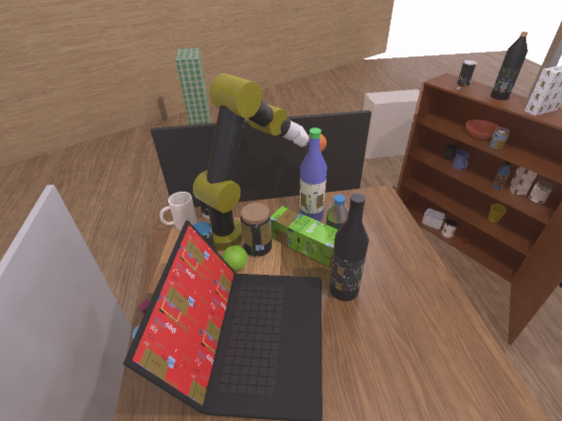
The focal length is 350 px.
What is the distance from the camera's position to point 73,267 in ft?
3.637

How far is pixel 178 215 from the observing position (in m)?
1.035

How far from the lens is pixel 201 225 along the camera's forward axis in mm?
894

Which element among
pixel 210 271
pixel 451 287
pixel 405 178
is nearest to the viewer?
pixel 210 271

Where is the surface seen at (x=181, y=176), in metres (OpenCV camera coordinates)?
(-0.402, -0.138, 1.420)

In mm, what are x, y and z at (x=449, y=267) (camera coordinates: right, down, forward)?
(1046, 353, 2147)

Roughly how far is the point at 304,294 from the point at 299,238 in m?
0.162

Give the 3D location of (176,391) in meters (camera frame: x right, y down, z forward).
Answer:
(-0.186, 0.324, 0.633)

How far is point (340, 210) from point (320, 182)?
0.370ft

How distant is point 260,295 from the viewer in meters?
0.874

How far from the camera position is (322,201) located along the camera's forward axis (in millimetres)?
1051

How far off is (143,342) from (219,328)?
0.216 meters

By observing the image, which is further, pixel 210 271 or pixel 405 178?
pixel 405 178

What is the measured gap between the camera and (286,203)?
1.172 m

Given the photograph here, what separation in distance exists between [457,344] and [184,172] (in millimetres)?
1104

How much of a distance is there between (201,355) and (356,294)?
1.287 ft

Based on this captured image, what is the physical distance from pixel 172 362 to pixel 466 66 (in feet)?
6.504

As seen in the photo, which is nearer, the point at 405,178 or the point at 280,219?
the point at 280,219

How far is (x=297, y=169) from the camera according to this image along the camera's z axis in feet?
4.873

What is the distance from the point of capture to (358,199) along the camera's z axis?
70.2 cm

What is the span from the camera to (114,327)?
4.485 feet

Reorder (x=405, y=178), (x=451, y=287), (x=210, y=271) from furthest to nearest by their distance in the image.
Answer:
1. (x=405, y=178)
2. (x=451, y=287)
3. (x=210, y=271)
